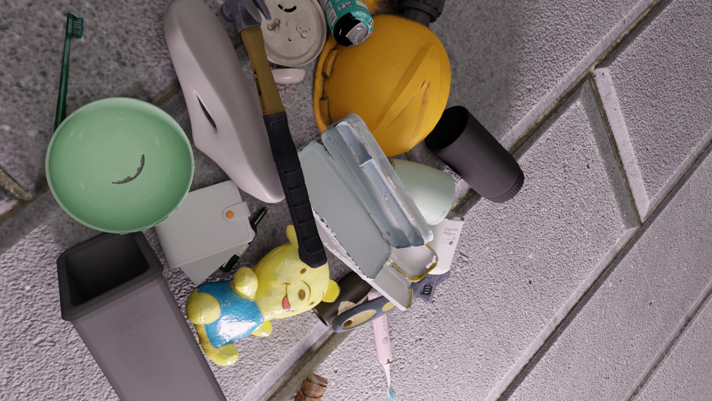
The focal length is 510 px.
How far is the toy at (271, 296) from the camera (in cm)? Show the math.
Edge pixels: (201, 347), (327, 263)
Real size across the line of sight ≈ 20.9 cm
Size in the image = √((327 - 201)² + (347 - 263)²) = 151 px
Distance = focal length · real size / size in the image = 510 · 20.9 / 151 = 70.6 cm
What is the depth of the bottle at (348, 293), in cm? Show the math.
Edge pixels: (317, 317), (362, 279)
Real size across the line of sight ≈ 9.5 cm
Size in the image = √((362 - 317)² + (317 - 279)²) = 59 px
Distance = focal length · real size / size in the image = 510 · 9.5 / 59 = 82.1 cm
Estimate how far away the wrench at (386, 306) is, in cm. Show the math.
Edge pixels: (331, 326), (449, 276)
Real size across the line of sight ≈ 21.3 cm
Size in the image = √((449 - 331)² + (326 - 276)²) = 128 px
Distance = focal length · real size / size in the image = 510 · 21.3 / 128 = 84.9 cm
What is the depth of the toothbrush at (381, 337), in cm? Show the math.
Edge pixels: (374, 288), (392, 399)
Real size across the line of sight ≈ 19.4 cm
Size in the image = √((392 - 374)² + (399 - 288)²) = 112 px
Distance = focal length · real size / size in the image = 510 · 19.4 / 112 = 88.3 cm
